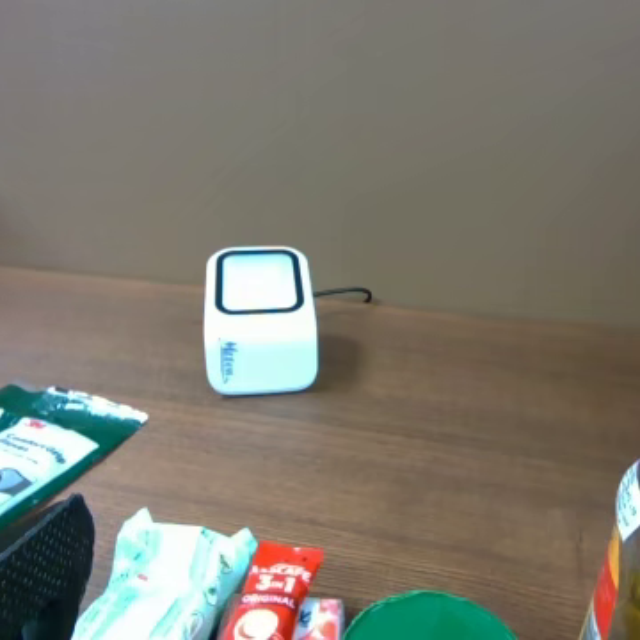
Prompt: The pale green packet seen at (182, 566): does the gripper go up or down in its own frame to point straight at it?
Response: In the gripper frame, pointing straight at the pale green packet seen at (182, 566) requires the gripper to move down.

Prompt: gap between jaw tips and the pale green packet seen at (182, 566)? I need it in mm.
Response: The fingertips are 211 mm from the pale green packet seen at (182, 566).

